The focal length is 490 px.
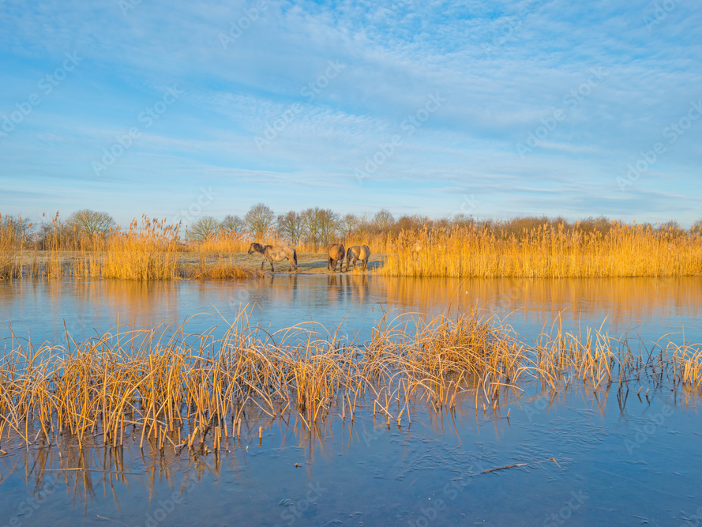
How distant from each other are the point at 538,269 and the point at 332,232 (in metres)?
21.0

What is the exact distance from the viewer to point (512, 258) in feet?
51.8

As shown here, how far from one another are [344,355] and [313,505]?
6.88ft

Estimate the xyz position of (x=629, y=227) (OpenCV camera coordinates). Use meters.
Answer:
(9.49, -1.24, 16.91)

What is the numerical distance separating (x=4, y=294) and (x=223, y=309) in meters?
4.98

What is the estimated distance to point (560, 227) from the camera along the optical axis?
15.5 metres

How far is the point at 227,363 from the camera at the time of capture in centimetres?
402

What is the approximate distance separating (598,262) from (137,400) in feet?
51.6

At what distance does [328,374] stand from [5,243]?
13.4 metres

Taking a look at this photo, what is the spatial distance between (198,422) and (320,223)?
3359 cm

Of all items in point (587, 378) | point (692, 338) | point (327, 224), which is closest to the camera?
point (587, 378)

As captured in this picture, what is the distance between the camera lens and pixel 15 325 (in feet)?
20.3

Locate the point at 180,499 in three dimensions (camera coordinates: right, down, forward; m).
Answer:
(-0.83, 1.15, 2.38)

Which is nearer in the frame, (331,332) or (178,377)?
(178,377)

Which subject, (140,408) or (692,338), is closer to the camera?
(140,408)

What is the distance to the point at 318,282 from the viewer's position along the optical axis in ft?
46.7

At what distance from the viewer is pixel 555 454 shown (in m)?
2.89

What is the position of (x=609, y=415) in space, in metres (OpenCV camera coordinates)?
(1.83, 1.07, 3.52)

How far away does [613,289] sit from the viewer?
39.3ft

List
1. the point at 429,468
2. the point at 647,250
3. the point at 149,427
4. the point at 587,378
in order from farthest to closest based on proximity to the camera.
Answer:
the point at 647,250
the point at 587,378
the point at 149,427
the point at 429,468

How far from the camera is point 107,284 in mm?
12534

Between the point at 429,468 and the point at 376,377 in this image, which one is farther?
the point at 376,377

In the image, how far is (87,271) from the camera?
14.1 m
